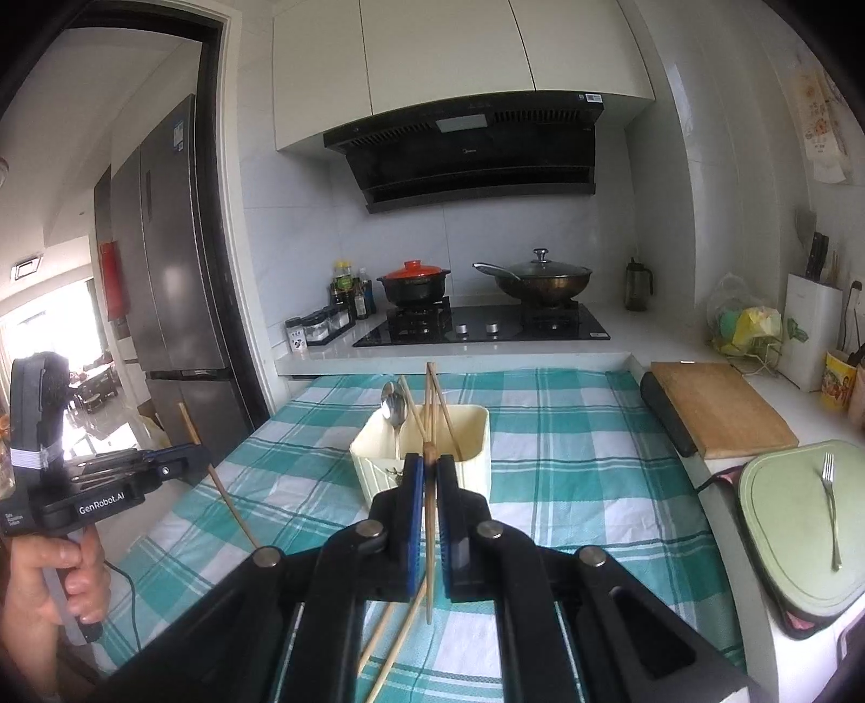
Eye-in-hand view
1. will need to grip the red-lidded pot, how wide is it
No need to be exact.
21 cm
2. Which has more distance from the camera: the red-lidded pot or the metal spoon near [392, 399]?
the red-lidded pot
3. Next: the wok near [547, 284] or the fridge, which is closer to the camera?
the wok
